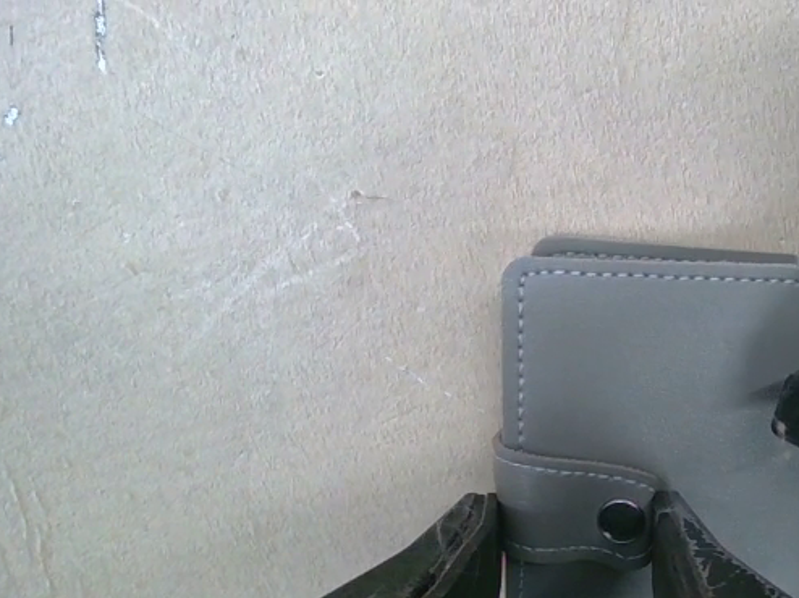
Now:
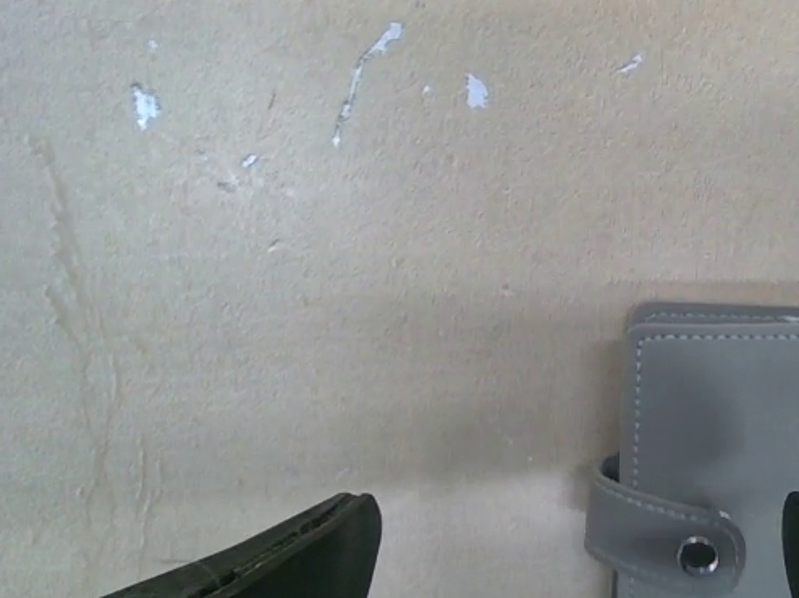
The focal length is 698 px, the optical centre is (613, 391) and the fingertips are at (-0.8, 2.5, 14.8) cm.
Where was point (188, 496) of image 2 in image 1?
[80, 524]
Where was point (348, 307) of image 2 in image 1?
[183, 264]
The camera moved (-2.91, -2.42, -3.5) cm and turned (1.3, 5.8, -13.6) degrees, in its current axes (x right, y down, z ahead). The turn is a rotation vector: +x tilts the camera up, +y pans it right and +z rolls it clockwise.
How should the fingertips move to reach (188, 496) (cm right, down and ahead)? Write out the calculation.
Same point in image 1: (80, 524)
Lens distortion: small
Without the rotation = (80, 524) rotated by (-1.3, -5.8, 13.6) degrees = (-64, 403)
Disparity in x = -64 - 188 = -252 px
Pixels from centre = -64 - 613 = -677 px
Depth = (focal length × move right - pixels from centre × move ahead) / disparity = (698 × (-2.91) - (-677) × (-3.5)) / (-252) = (-2031.18 - 2369.5) / (-252) = -4400.68 / (-252) = 17.5 cm
Right of the camera ≈ -10.8 cm
Down from the camera ≈ 2.7 cm
Offset = (right, down, depth) - fingertips = (-10.8, 2.7, 17.5) - (-0.8, 2.5, 14.8) = (-10.0, 0.2, 2.7) cm
Between the fingers? no
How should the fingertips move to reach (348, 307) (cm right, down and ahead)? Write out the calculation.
Same point in image 1: (183, 264)
Lens distortion: small
Without the rotation = (183, 264) rotated by (-1.3, -5.8, 13.6) degrees = (126, 160)
Disparity in x = 126 - 348 = -222 px
Pixels from centre = 126 - 613 = -487 px
Depth = (focal length × move right - pixels from centre × move ahead) / disparity = (698 × (-2.91) - (-487) × (-3.5)) / (-222) = (-2031.18 - 1704.5) / (-222) = -3735.68 / (-222) = 16.8 cm
Right of the camera = (x - centre x) × depth / focal length = (348 - 613) × 16.8 / 698 = -6.4 cm
Down from the camera = (y - centre y) × depth / focal length = (307 - 391) × 16.8 / 698 = -2.0 cm
Offset = (right, down, depth) - fingertips = (-6.4, -2.0, 16.8) - (-0.8, 2.5, 14.8) = (-5.6, -4.5, 2.0) cm
Between the fingers? no
